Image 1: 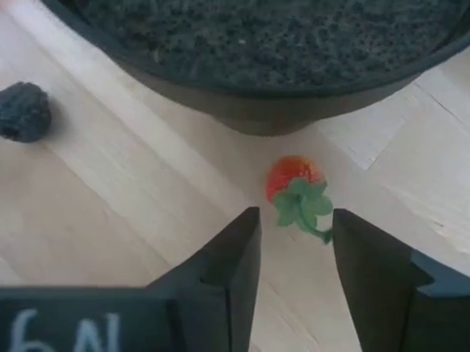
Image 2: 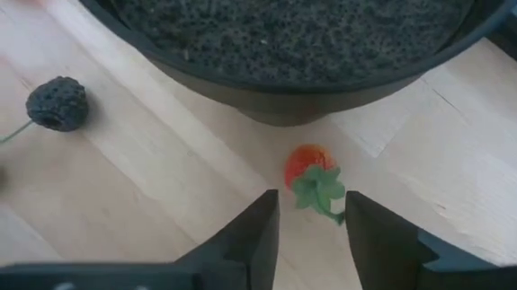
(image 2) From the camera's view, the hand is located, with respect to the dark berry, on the right.
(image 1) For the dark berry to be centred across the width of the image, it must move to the right.
